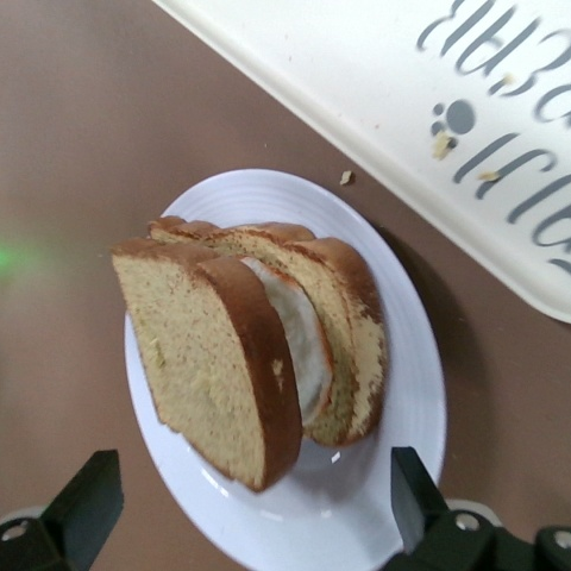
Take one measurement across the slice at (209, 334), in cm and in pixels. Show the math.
Actual size ~ 11.4 cm
Edge pixels: (183, 244), (255, 490)
Size in pixels = sqrt((255 - 183)**2 + (490 - 244)**2) = 256 px
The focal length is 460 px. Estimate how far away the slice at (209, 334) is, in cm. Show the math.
Depth = focal length * actual size / size in pixels = 460 * 11.4 / 256 = 20.5 cm
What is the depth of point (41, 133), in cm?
44.1
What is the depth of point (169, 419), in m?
0.251
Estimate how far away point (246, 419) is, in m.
0.184
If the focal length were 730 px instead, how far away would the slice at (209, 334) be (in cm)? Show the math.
Depth = focal length * actual size / size in pixels = 730 * 11.4 / 256 = 32.5 cm
